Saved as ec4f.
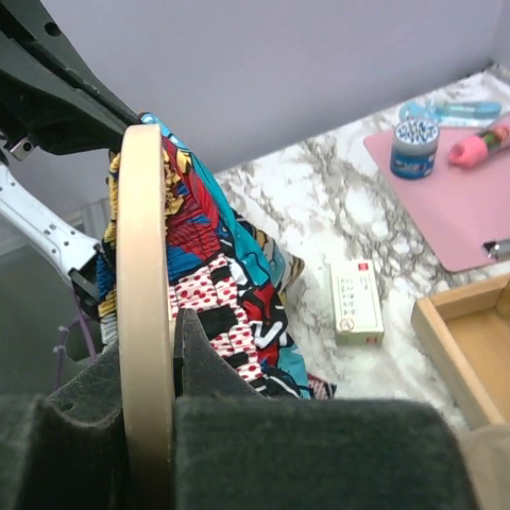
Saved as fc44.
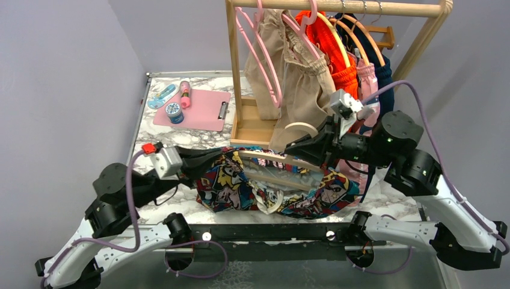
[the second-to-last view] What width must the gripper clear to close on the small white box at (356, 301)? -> From the image, the width of the small white box at (356, 301) is estimated at 5.7 centimeters.
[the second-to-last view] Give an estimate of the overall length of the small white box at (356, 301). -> Taking its longest dimension, the small white box at (356, 301) measures about 11.5 centimeters.
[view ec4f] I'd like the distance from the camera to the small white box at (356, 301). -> Looking through the camera, the small white box at (356, 301) is about 58.2 centimeters away.
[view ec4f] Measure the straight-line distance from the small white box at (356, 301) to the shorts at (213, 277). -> Between the small white box at (356, 301) and the shorts at (213, 277), the distance is 41.1 centimeters.
